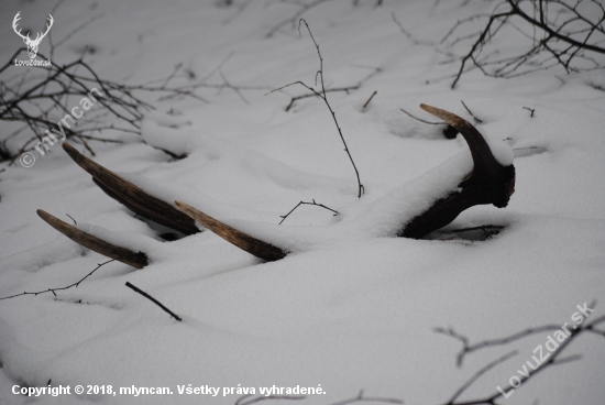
Q: What distance is the deer antler at [418, 227] from the camera at?
a: 0.603 meters
b: 0.945 meters
A: a: 0.603 meters
Q: Please work out how wide the deer antler at [418, 227] is.
a: 0.287 meters
b: 0.583 meters
c: 1.186 meters
A: a: 0.287 meters
